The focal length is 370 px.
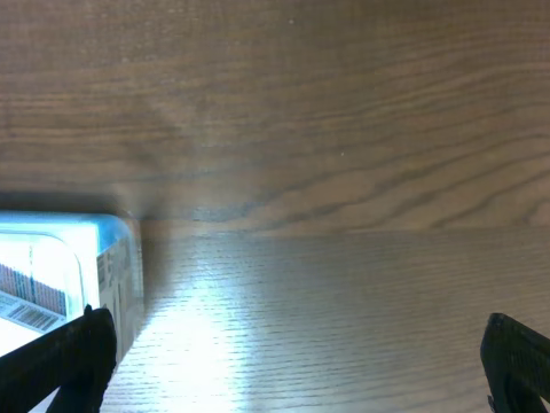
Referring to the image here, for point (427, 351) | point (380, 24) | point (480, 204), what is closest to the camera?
point (380, 24)

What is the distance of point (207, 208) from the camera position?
0.286 m

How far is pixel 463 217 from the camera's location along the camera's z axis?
11.11 inches

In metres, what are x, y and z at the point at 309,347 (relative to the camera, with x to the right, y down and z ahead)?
(0.029, 0.115, 0.304)

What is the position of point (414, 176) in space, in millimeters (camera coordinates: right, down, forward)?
(107, -23, 278)

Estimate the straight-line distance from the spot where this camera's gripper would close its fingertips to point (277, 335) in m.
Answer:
0.220

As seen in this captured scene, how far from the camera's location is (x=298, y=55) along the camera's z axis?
265mm

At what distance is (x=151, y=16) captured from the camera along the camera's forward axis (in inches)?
10.38

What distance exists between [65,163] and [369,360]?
0.284m

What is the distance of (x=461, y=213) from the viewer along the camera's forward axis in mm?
282

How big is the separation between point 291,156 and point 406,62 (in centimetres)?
10.8

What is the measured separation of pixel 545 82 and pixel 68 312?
380 mm

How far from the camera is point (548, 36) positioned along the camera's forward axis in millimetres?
258

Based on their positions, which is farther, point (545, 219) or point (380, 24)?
point (545, 219)

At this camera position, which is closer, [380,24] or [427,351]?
[380,24]

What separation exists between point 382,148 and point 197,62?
0.148 m

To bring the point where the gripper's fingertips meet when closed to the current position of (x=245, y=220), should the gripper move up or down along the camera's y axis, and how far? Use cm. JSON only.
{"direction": "up", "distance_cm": 2.4}

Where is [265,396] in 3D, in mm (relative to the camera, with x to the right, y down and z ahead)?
(-8, 159, 313)

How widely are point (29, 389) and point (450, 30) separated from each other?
0.302 m

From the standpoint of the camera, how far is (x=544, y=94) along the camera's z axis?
265mm

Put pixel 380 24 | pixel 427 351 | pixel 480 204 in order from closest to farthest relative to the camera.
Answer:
1. pixel 380 24
2. pixel 480 204
3. pixel 427 351

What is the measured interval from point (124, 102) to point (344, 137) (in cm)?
16.2

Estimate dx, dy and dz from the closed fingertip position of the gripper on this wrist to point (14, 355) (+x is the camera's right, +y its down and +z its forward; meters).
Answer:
(-0.054, -0.007, -0.024)

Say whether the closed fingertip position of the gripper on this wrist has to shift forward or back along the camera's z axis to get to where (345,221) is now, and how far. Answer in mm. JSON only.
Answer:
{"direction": "forward", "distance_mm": 190}

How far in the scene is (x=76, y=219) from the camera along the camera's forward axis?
0.885ft

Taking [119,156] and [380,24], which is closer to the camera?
[380,24]

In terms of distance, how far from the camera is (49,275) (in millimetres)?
260
